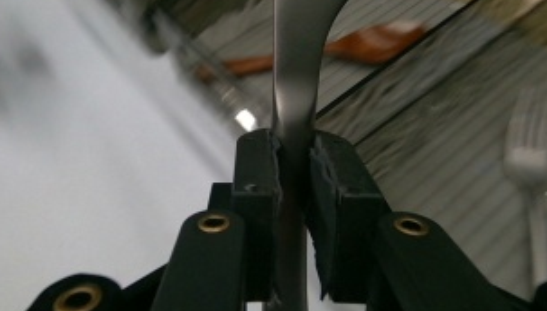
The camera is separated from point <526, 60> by 30.9 cm.
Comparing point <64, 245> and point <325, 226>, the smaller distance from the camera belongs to point <325, 226>.
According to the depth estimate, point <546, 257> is 23.1 cm from the camera.
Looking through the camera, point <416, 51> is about 22.4 cm away.
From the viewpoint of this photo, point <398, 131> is 22.0 cm away.
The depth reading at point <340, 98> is 20.5 cm.
